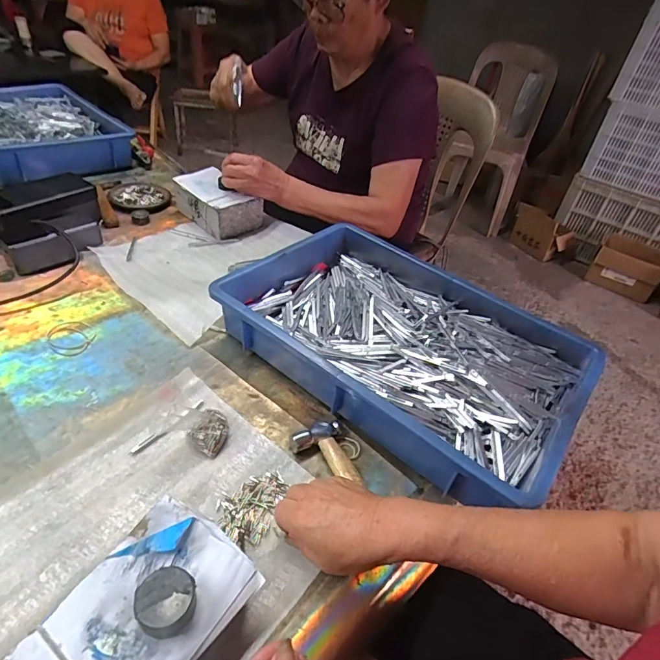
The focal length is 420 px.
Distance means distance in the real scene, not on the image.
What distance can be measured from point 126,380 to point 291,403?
7.70 inches

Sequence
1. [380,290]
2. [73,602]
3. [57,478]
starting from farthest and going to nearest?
1. [380,290]
2. [57,478]
3. [73,602]

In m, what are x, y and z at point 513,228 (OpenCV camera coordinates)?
(0.787, -0.436, 1.821)

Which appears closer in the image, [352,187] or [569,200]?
[352,187]

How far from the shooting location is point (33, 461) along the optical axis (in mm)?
406

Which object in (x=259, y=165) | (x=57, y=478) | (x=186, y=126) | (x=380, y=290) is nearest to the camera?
(x=57, y=478)

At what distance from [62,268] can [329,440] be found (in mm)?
478

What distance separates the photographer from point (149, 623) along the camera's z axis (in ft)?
0.903

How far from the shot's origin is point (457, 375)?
0.491 m

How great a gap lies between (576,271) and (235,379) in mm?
1697

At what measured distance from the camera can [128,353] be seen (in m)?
0.529

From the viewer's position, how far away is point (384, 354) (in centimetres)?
52.3

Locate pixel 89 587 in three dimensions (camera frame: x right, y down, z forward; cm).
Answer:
(-17.1, 18.3, 30.0)

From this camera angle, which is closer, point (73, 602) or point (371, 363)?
point (73, 602)

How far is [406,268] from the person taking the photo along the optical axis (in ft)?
2.146

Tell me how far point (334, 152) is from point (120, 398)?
631mm

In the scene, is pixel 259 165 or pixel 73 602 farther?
pixel 259 165

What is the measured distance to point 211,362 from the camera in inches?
21.04

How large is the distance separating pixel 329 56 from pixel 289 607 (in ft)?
2.799

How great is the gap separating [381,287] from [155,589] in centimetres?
47.0

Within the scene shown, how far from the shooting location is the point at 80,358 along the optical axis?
1.673 feet

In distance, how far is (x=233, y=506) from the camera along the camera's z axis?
0.402m

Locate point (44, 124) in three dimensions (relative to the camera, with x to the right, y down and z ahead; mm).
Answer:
(-602, -433, 894)
